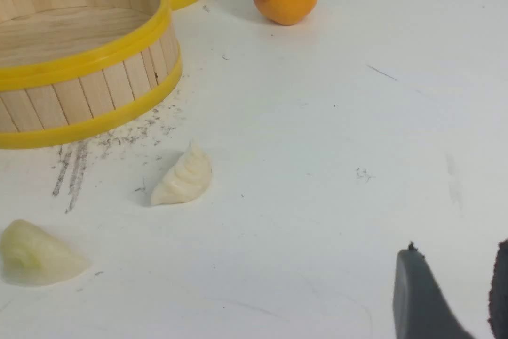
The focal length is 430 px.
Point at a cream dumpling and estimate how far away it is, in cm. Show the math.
Pixel: (184, 179)
Opposite edges: (167, 204), (207, 155)
Apparent size = sqrt((207 - 167)^2 + (204 - 155)^2) = 63 px
Physical size ≈ 4.5 cm
Depth = focal length * physical size / apparent size = 430 * 4.5 / 63 = 30.7 cm
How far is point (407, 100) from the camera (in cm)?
38.3
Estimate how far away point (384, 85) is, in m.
0.402
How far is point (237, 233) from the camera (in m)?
0.276
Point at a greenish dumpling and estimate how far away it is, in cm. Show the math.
Pixel: (35, 256)
Opposite edges: (0, 240), (67, 280)
Apparent size = sqrt((67 - 0)^2 + (280 - 240)^2) = 78 px
Physical size ≈ 4.6 cm
Depth = focal length * physical size / apparent size = 430 * 4.6 / 78 = 25.4 cm
